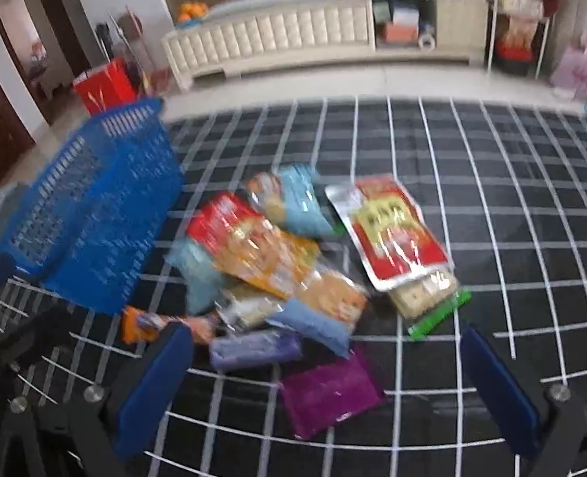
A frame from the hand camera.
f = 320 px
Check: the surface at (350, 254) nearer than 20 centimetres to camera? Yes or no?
No.

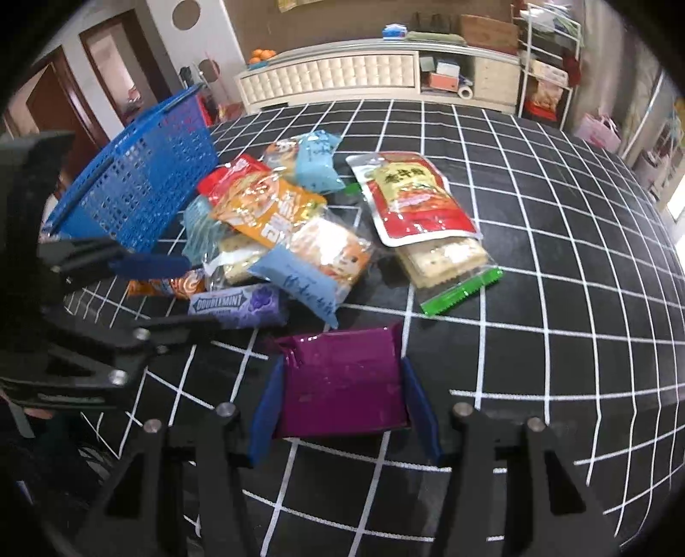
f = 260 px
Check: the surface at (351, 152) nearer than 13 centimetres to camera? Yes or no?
No.

